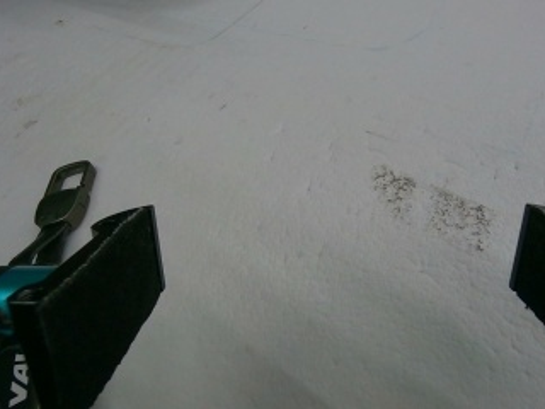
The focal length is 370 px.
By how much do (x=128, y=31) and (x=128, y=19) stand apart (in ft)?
0.075

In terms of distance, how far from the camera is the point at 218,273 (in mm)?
145

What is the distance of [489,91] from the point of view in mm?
175

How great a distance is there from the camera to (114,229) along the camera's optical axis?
78 mm

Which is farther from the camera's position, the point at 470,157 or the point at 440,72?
the point at 440,72

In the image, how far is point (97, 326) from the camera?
0.226 ft

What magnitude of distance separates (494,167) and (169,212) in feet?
0.465

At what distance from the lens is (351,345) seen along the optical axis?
11.8 centimetres

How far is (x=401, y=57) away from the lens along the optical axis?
205mm

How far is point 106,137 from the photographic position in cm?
21.4

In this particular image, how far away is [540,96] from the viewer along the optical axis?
0.544 ft

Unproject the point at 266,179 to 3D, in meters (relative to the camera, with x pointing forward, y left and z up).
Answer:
(0.170, 0.002, 0.011)

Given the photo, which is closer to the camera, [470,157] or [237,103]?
[470,157]

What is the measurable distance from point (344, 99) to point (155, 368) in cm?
15.0

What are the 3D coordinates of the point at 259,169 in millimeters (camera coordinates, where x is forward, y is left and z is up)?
(174, 6, 16)

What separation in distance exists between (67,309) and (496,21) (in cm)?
25.3
